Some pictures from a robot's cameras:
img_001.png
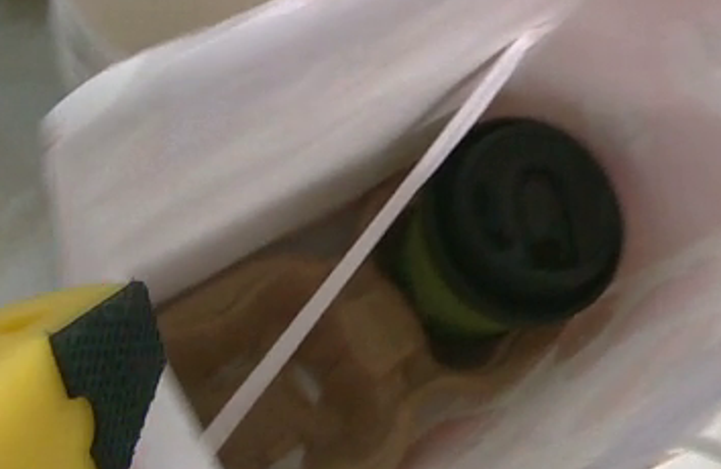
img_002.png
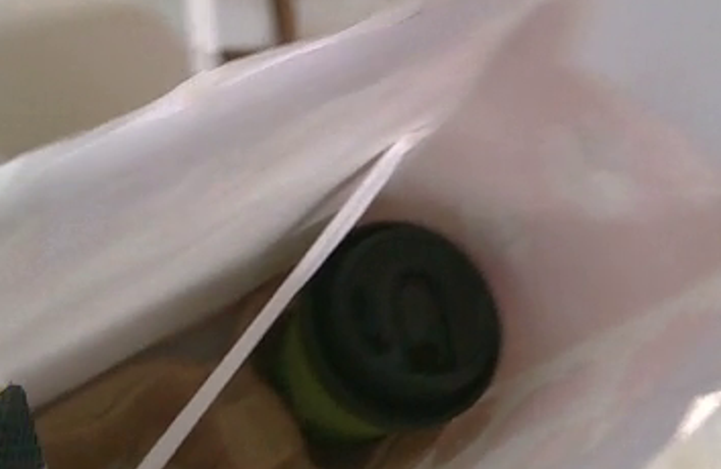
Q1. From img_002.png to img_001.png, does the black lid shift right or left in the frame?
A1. right

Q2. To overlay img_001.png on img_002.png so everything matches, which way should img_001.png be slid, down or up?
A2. down

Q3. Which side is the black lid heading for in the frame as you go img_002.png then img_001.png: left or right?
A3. right

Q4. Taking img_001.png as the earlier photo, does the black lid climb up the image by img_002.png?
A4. no

